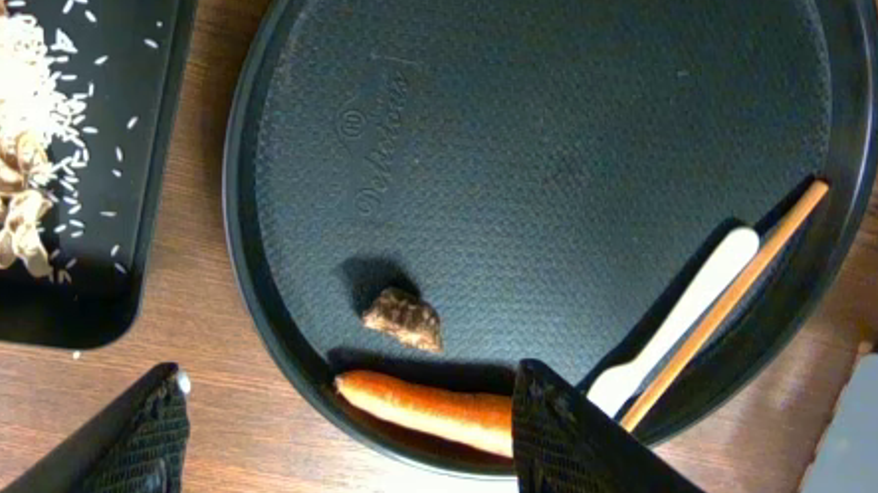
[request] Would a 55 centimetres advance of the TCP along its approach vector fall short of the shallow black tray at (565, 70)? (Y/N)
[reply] N.
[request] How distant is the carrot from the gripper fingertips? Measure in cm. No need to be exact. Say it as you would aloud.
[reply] Twenty-eight centimetres.
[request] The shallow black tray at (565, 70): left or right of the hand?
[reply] Right.
